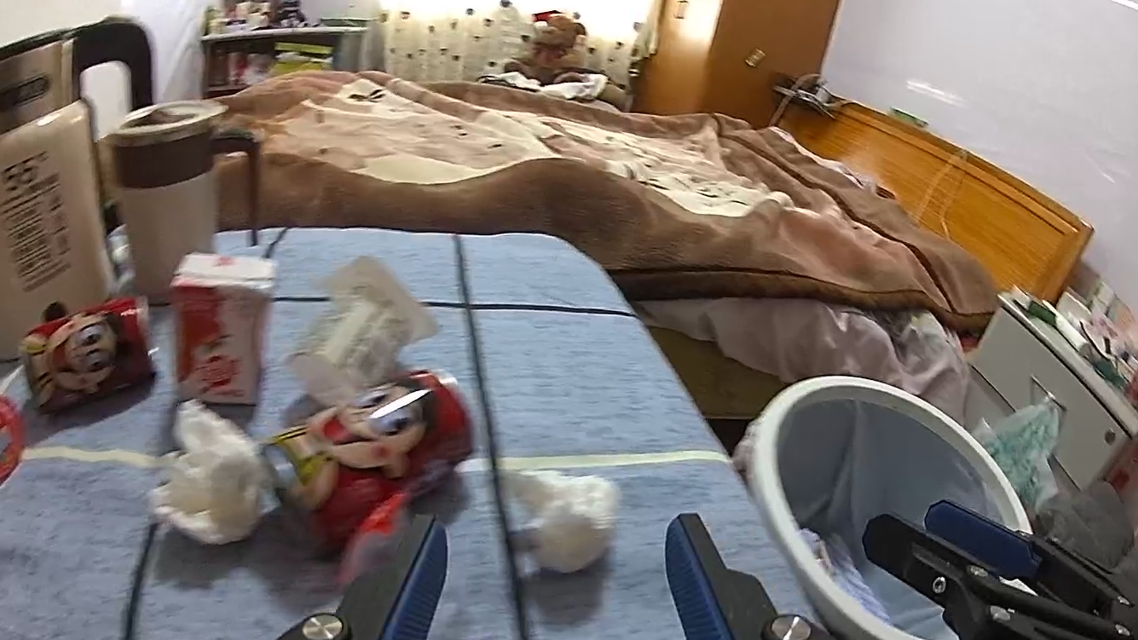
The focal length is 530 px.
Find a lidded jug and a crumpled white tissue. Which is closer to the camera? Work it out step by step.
Lidded jug: at (164, 196), depth ≈ 25.8 cm
Crumpled white tissue: at (571, 518), depth ≈ 19.4 cm
Depths: 19.4 < 25.8
Closer to the camera: crumpled white tissue
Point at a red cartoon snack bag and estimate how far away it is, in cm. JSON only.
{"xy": [372, 457], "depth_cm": 18.8}
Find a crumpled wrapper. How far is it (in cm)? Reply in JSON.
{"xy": [361, 324], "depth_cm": 24.5}
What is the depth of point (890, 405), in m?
0.362
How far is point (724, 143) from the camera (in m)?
1.633
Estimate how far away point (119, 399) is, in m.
0.222
